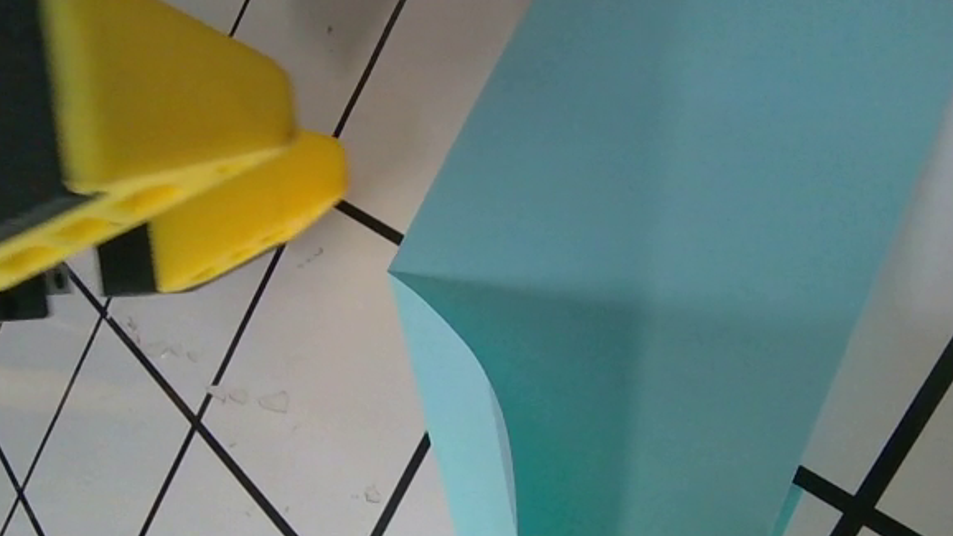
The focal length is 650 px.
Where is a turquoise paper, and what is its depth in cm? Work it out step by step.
Position in the image: (643, 249)
Edges: (442, 170), (850, 330)
Apparent span = √((850 − 442)² + (330 − 170)²) = 438 px
True span ≈ 9.9 cm
Distance = focal length × true span / apparent span = 650 × 9.9 / 438 = 14.7 cm
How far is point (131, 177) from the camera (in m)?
0.096
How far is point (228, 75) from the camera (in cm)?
11.0
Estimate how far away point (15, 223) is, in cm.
9.2
